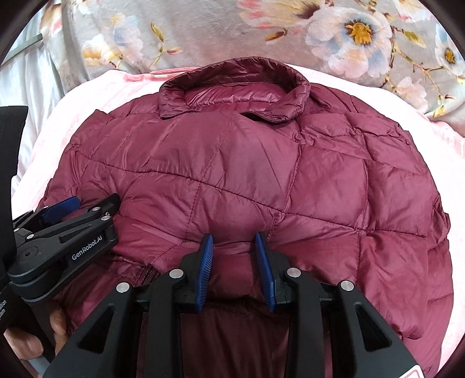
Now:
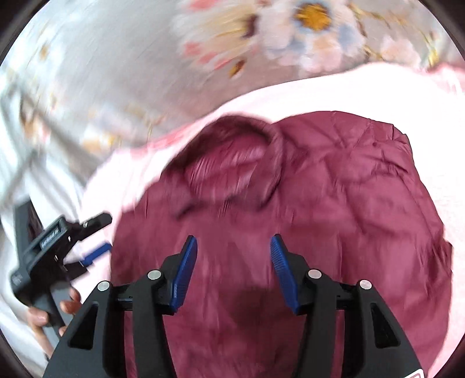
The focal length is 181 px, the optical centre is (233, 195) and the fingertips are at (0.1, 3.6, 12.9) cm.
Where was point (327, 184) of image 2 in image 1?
[349, 128]
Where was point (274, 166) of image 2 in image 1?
[300, 100]
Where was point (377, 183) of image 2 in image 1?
[391, 141]
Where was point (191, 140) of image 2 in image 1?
[210, 65]
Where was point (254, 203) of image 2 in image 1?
[272, 119]
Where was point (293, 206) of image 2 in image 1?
[313, 136]
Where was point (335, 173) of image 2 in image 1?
[355, 124]
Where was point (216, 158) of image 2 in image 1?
[226, 91]
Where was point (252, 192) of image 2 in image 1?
[270, 112]
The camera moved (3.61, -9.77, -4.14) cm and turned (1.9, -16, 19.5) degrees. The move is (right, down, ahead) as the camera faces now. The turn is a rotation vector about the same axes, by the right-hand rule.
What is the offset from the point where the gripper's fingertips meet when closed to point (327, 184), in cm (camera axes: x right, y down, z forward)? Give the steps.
Match in image 1: (349, 128)
Lens distortion: too large to triangulate
Depth by eye ≈ 16.1 cm
Right of the camera ≈ 9.4 cm
Down from the camera ≈ -1.0 cm
Offset = (right, down, depth) - fingertips = (9.4, -1.0, 16.1) - (0.1, 3.6, 12.9) = (9.3, -4.6, 3.2) cm
If I closed now, would that point be between the fingertips? no
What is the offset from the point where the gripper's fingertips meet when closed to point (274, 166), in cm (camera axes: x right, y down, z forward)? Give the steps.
Match in image 1: (300, 100)
Lens distortion: too large to triangulate
Depth by eye ≈ 19.9 cm
Right of the camera ≈ 4.7 cm
Down from the camera ≈ -3.2 cm
Offset = (right, down, depth) - fingertips = (4.7, -3.2, 19.9) - (0.1, 3.6, 12.9) = (4.6, -6.8, 7.0) cm
If I closed now, would that point be between the fingertips? no
